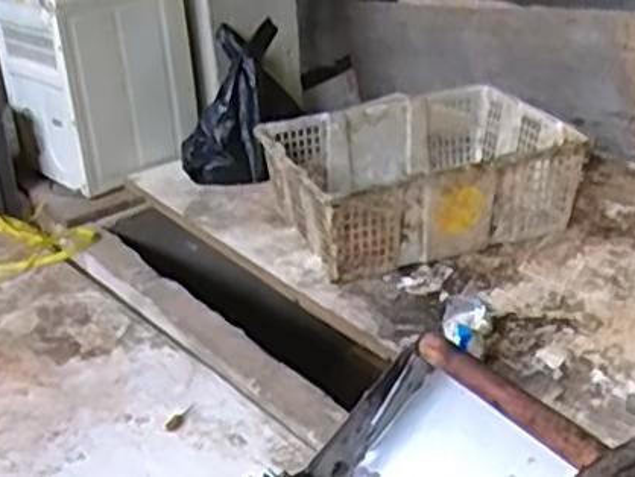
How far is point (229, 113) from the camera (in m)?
1.665
